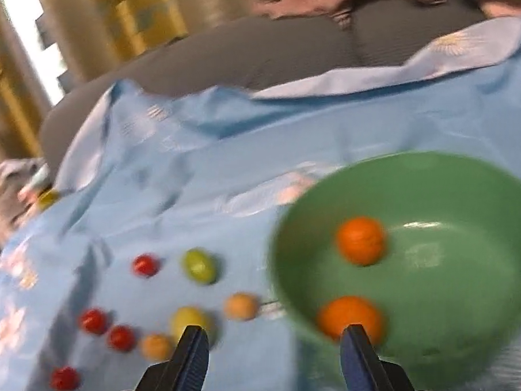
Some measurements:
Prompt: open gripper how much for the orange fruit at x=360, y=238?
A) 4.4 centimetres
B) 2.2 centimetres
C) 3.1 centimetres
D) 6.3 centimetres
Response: A)

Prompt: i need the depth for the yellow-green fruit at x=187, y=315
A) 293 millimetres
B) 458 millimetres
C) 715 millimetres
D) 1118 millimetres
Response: A)

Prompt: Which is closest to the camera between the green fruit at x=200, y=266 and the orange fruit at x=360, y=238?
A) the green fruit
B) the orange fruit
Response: B)

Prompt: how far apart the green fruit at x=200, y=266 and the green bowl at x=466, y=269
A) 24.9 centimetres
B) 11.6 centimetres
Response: A)

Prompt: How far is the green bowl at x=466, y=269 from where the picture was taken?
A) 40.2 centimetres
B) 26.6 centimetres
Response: B)

